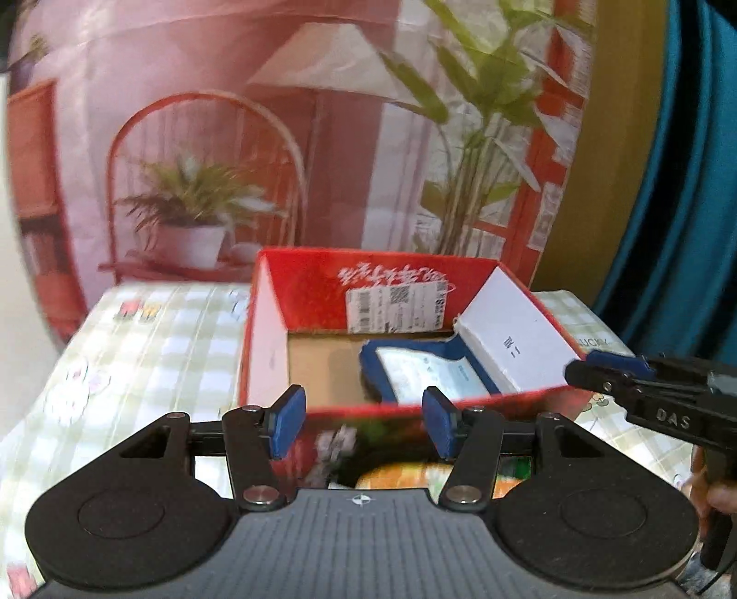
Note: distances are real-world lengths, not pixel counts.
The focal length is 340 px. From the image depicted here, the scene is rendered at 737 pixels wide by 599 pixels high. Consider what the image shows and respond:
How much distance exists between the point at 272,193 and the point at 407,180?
0.229 meters

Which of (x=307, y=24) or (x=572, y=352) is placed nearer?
(x=572, y=352)

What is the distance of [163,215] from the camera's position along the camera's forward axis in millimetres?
549

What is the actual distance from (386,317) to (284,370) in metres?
0.149

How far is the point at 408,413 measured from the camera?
21.2cm

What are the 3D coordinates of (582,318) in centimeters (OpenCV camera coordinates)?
(44.0, 1.0, 59.6)

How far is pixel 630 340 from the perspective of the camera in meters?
0.668

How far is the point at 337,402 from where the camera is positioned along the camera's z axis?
35.9 cm

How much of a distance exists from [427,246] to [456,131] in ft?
0.724

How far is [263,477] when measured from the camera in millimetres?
67

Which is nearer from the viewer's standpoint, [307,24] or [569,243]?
[307,24]

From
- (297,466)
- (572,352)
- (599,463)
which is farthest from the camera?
(572,352)

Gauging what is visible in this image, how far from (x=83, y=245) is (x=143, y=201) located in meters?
0.200

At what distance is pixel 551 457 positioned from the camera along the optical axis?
0.226ft

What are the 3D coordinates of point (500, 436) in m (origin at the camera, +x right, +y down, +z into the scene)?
(0.037, 0.033, 0.084)

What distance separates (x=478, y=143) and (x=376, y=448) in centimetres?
52.3

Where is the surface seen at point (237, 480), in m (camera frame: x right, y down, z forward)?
(-0.026, 0.035, 0.065)

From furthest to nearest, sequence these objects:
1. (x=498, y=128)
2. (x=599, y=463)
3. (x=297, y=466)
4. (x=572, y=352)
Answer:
(x=498, y=128) → (x=572, y=352) → (x=297, y=466) → (x=599, y=463)

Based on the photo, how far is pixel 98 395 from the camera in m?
0.306

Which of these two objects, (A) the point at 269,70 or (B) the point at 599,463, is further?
(A) the point at 269,70

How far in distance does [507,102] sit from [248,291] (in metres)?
0.539

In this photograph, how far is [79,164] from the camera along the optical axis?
18.08 inches

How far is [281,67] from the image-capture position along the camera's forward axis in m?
0.433
